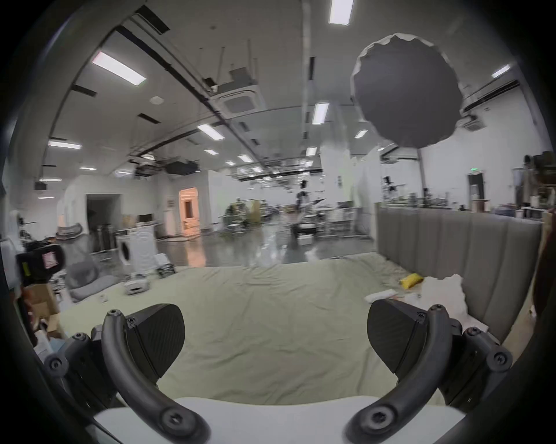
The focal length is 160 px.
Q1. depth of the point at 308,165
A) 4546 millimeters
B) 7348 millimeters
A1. B)

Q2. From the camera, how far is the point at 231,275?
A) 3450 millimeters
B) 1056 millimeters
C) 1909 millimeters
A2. B)

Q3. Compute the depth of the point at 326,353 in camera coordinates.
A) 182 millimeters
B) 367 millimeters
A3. B)

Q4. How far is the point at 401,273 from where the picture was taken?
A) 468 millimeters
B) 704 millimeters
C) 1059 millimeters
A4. B)

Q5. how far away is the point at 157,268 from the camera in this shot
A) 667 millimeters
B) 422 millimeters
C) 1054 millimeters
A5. C)

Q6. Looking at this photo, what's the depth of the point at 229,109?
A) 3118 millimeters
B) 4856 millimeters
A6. A)

